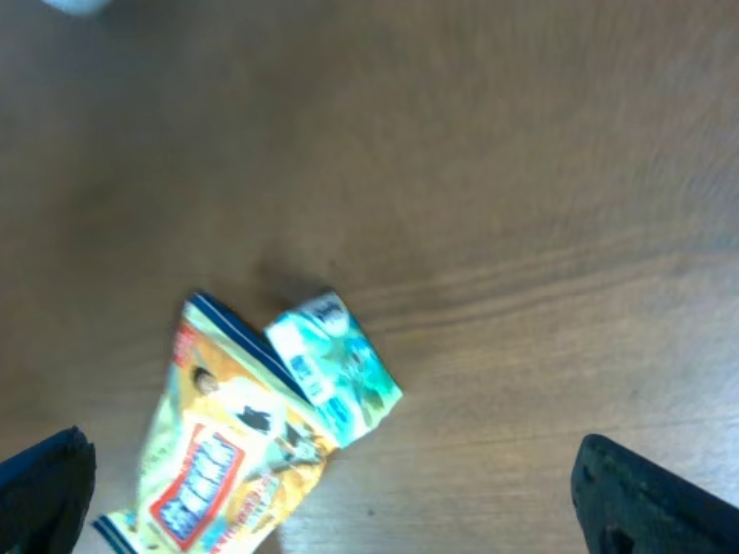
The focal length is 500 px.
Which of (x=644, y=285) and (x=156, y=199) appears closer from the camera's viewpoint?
(x=644, y=285)

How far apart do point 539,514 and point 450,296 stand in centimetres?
13.3

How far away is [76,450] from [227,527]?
283 mm

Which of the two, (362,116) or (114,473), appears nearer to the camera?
(362,116)

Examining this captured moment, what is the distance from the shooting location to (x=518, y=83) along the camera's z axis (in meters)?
0.256

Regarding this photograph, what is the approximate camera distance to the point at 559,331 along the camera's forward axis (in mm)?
268

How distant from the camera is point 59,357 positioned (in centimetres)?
40.5

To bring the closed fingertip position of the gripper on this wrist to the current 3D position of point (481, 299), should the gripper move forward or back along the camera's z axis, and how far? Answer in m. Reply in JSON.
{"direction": "forward", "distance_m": 0.184}

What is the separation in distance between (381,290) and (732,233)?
0.171 m

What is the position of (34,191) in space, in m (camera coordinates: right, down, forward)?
(-0.274, -0.070, 0.386)

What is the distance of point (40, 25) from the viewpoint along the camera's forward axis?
0.357 m

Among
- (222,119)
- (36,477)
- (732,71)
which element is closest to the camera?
(36,477)

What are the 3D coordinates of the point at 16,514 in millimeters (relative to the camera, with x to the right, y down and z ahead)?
(-52, 35, 69)

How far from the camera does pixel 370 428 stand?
0.291 m

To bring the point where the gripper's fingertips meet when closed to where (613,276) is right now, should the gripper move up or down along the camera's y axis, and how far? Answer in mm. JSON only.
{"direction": "up", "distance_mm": 35}

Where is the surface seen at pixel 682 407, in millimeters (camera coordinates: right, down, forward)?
(152, 64, 255)

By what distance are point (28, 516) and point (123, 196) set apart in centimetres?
32.5

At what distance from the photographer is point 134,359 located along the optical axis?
37.5cm

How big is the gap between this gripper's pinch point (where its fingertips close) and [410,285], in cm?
20.1

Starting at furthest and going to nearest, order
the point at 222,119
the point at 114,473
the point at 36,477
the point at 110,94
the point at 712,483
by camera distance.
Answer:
the point at 114,473
the point at 110,94
the point at 222,119
the point at 712,483
the point at 36,477

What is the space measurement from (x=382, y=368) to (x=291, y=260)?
0.088 meters

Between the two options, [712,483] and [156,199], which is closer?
[712,483]

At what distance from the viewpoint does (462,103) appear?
0.266 meters

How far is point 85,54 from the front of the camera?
1.137 feet

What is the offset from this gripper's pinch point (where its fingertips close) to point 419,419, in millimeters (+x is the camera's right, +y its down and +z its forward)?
(37, 51, 207)

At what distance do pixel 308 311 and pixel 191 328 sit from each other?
3.34 inches

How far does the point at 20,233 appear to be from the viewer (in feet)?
1.307
